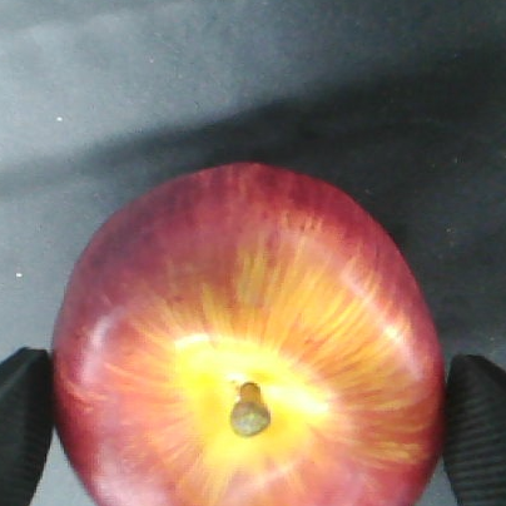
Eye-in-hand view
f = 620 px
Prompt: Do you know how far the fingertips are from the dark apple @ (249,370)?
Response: About 0.8 in.

